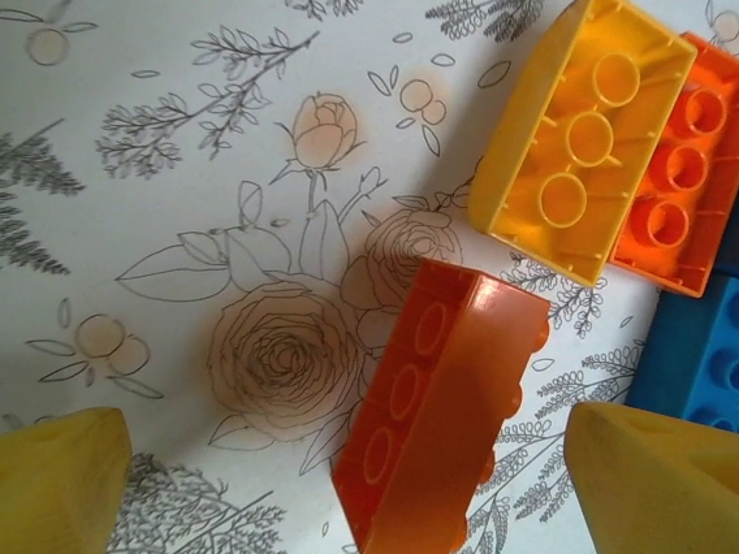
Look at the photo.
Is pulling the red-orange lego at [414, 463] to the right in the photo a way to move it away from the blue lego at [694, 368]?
No.
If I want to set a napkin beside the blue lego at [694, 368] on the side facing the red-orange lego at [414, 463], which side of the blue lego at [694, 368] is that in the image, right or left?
Left.
